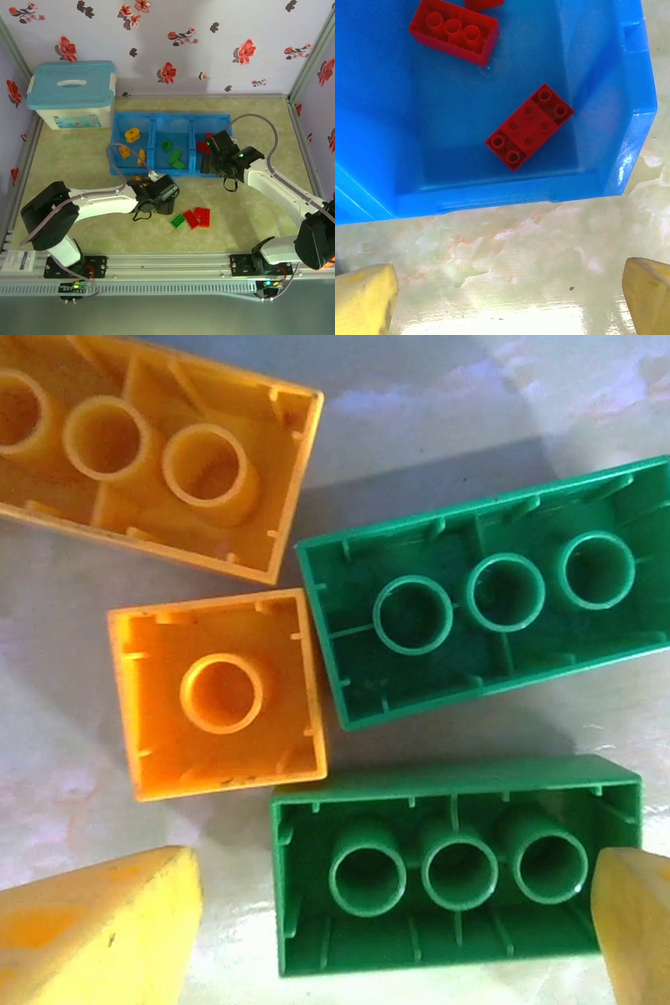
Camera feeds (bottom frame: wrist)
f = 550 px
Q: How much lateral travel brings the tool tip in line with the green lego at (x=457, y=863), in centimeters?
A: Right: 1.1 centimeters.
